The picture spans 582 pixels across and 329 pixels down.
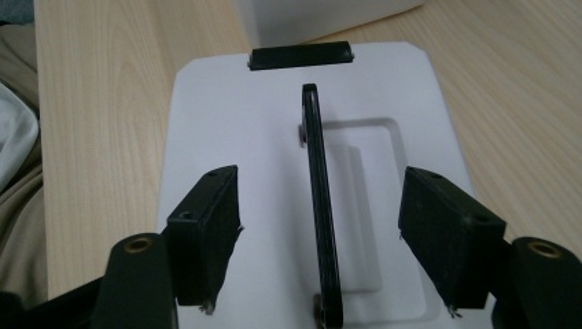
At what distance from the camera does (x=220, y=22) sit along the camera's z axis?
0.253 meters

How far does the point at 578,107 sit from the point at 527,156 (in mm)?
59

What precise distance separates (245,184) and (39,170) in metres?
0.284

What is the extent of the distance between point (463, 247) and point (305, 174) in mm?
106

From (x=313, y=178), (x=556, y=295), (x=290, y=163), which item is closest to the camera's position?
(x=556, y=295)

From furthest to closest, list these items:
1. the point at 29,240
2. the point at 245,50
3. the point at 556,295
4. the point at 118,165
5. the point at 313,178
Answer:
the point at 29,240 → the point at 245,50 → the point at 118,165 → the point at 313,178 → the point at 556,295

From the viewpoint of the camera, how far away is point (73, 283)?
0.178 meters

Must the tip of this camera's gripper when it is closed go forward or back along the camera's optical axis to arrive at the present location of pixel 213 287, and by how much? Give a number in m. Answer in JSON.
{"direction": "back", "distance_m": 0.038}

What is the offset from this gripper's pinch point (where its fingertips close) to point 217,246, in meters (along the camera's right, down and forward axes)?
(-0.028, 0.015, -0.035)

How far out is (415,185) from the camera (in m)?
0.091

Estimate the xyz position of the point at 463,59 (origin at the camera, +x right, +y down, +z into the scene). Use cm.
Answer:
(13.4, -8.2, 23.0)

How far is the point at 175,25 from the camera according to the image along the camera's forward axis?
0.255 m

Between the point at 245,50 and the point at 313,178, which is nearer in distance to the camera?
the point at 313,178

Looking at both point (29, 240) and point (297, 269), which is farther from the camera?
point (29, 240)

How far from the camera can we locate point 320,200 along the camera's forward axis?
12.3cm

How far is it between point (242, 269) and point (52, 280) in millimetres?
124

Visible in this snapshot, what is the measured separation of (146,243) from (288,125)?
0.125 m

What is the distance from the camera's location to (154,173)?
0.203 m

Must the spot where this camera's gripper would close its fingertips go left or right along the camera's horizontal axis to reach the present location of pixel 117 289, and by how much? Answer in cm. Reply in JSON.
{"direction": "left", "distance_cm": 4.1}

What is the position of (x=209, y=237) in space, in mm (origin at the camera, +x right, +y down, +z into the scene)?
(-20, 18, 72)

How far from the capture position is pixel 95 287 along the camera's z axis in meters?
0.063

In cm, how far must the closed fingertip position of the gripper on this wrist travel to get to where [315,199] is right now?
1.4

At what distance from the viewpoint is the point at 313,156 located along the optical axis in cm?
12.9

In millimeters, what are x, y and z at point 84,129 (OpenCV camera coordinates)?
(-152, -26, 219)

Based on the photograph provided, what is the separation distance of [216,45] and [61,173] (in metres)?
0.148

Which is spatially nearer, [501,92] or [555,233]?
[555,233]

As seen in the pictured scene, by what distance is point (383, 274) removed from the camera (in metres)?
0.150
